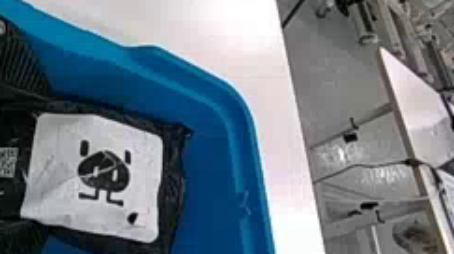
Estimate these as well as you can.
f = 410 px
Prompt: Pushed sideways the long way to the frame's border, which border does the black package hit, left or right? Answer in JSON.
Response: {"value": "right"}

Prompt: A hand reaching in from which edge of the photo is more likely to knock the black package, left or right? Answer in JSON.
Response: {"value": "left"}

